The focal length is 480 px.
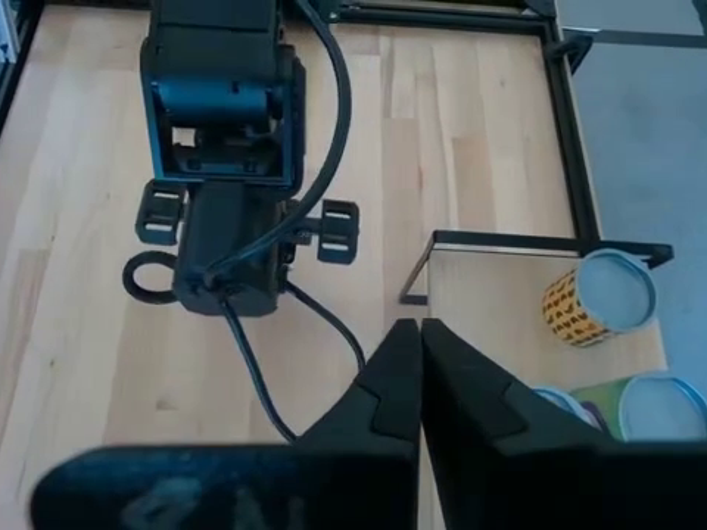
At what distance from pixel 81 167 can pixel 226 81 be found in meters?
0.443

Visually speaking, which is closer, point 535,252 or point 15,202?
point 535,252

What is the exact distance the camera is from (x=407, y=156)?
24.24 inches

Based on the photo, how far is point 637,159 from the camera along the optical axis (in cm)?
167.9

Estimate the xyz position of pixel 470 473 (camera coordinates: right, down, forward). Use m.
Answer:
(0.016, 0.029, 0.066)

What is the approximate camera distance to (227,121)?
0.251 metres

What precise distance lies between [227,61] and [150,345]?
1.205 feet

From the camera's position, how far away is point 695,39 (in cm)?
192.8

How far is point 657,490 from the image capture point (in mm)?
33

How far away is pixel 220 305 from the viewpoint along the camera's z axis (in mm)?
274

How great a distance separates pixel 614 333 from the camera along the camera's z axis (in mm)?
339

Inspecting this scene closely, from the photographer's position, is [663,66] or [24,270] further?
[663,66]

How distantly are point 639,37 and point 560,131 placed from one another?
1725mm

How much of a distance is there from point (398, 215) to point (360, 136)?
0.124m

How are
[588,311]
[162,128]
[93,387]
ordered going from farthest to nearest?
[93,387]
[588,311]
[162,128]

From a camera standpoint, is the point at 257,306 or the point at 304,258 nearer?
the point at 257,306

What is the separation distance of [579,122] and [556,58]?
0.113m

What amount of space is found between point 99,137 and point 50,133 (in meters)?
0.060

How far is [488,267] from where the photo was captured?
1.322 ft

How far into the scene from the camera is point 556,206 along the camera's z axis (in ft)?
1.968

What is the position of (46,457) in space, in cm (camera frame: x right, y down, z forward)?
(-29.7, 18.6, 46.5)

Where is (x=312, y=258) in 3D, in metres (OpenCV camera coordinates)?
(-0.047, -0.008, 0.557)

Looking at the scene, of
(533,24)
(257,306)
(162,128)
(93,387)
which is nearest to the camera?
(162,128)
